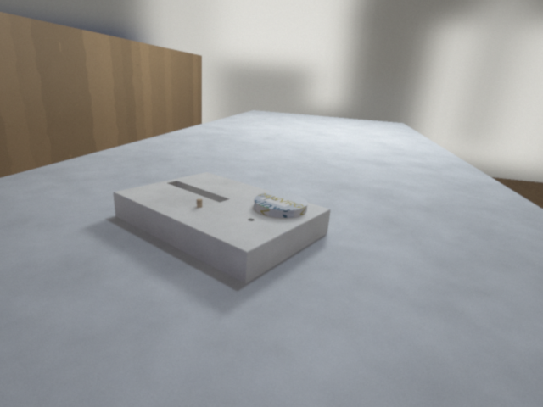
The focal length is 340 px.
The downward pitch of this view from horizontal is 20 degrees.
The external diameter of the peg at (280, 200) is 45 mm.
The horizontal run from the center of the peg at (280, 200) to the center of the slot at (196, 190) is 83 mm.
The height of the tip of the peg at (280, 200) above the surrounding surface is 6 mm.
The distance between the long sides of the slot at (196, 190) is 13 mm.
